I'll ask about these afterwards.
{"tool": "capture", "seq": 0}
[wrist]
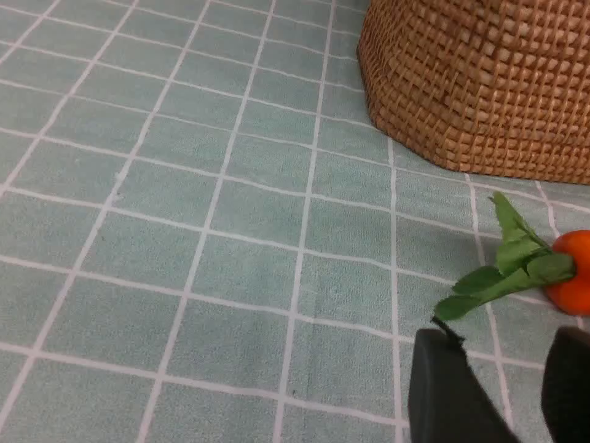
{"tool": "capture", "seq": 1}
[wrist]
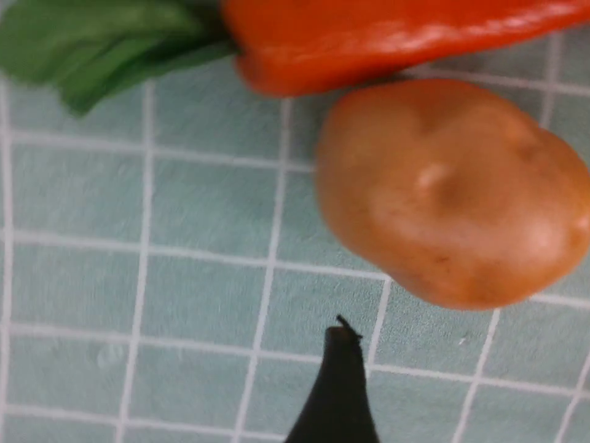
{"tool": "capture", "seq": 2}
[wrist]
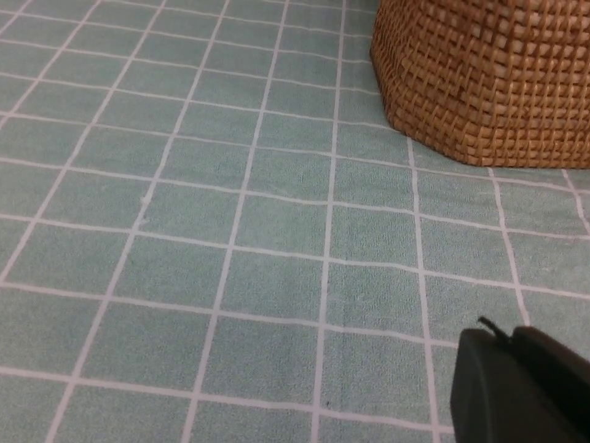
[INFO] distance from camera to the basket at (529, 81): 30.4 cm
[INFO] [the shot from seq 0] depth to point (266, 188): 30.2 cm
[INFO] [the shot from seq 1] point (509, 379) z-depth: 23.4 cm
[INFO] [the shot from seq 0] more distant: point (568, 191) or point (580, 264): point (568, 191)
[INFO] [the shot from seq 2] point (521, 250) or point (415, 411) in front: point (415, 411)
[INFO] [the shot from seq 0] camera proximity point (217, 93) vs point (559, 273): point (559, 273)
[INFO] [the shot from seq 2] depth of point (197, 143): 33.4 cm
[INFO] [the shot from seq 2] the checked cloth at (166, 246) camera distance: 27.1 cm
